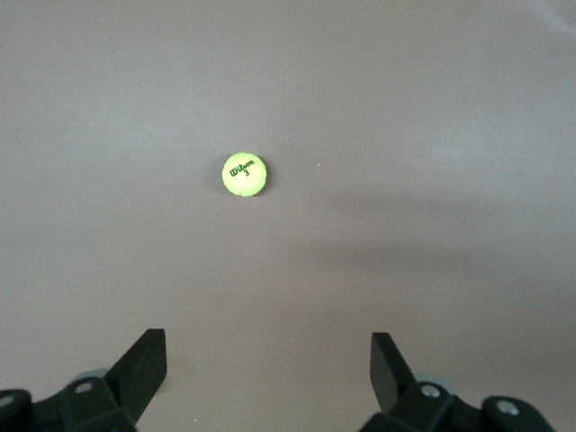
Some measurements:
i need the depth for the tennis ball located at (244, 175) 52.8 centimeters
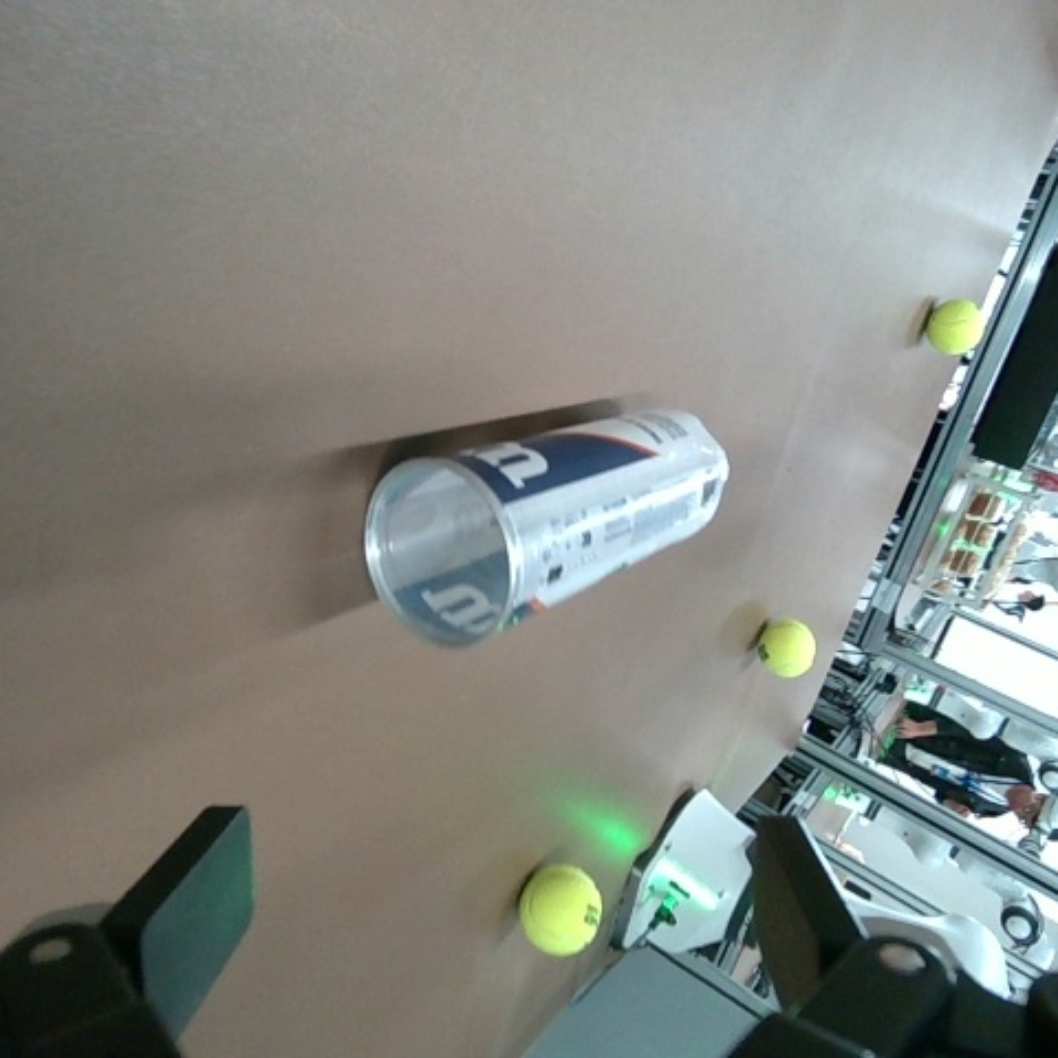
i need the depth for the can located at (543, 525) 33.6 centimeters
